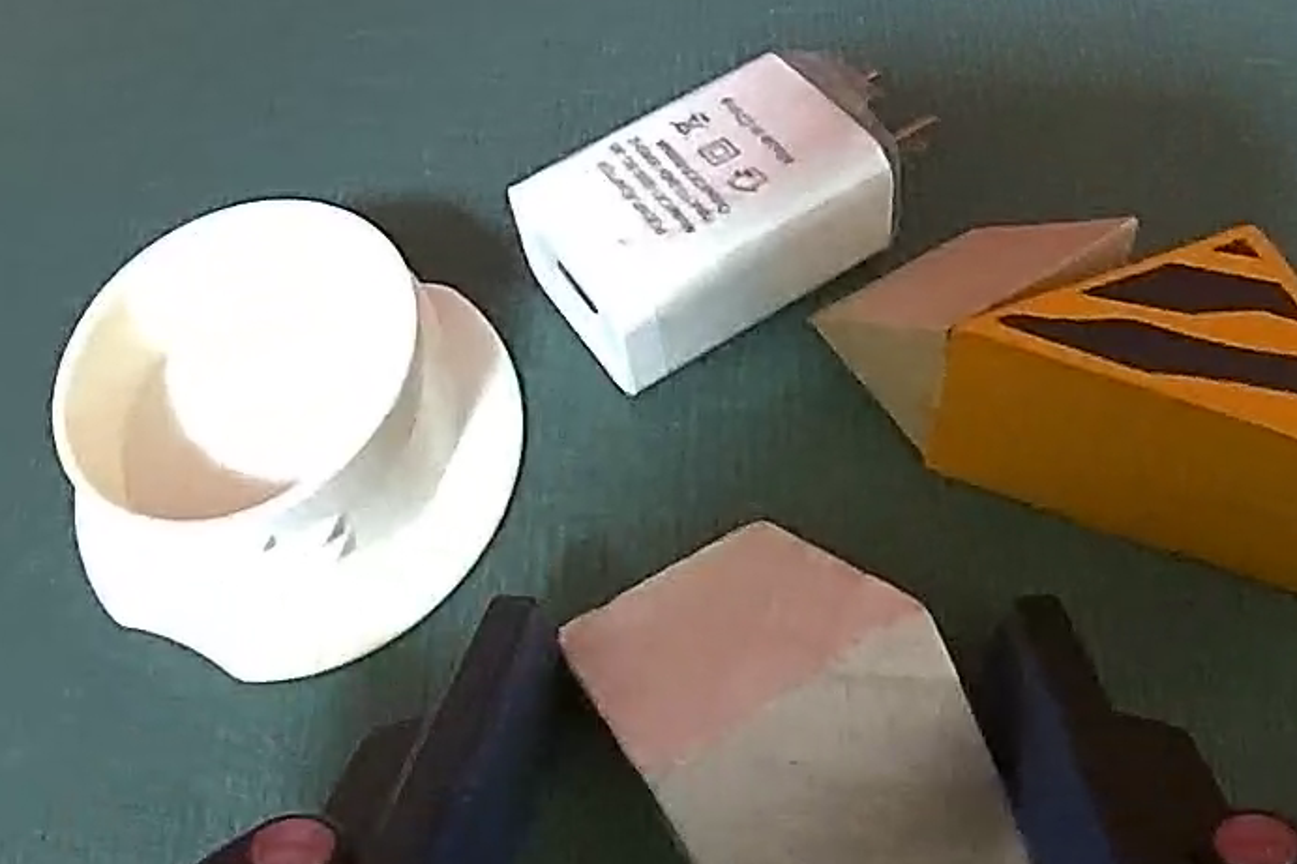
If the white cup slid sideways at a constant speed, which way, right or left, would get it out of the photo later?
Answer: Right
From the camera's angle, does the white charger head right if it's pushed away from the white cup?
Answer: Yes
Working up from the photo's lower edge, would the white charger be met sooner than the white cup?
Answer: No
